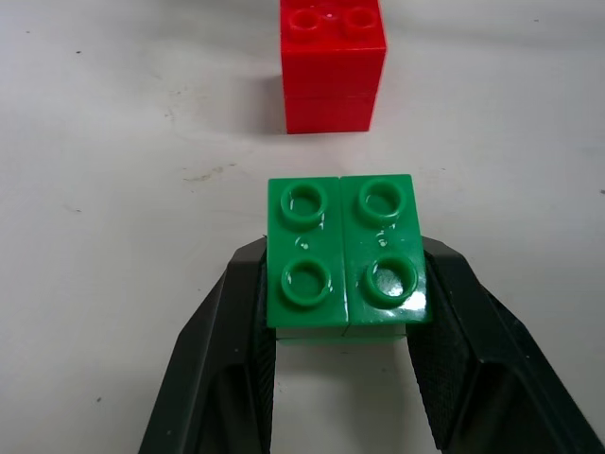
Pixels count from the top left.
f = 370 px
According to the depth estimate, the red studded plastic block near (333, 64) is 10.7 cm from the camera.
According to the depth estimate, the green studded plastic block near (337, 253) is 7.7 cm from the camera.
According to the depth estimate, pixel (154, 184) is 12.7 cm from the camera.
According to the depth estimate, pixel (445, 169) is 12.6 cm from the camera.
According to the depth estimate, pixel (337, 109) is 12.2 cm from the camera.
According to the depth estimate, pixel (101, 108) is 14.0 cm from the camera.
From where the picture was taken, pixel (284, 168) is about 12.7 cm away.
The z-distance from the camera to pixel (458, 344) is 6.3 cm.
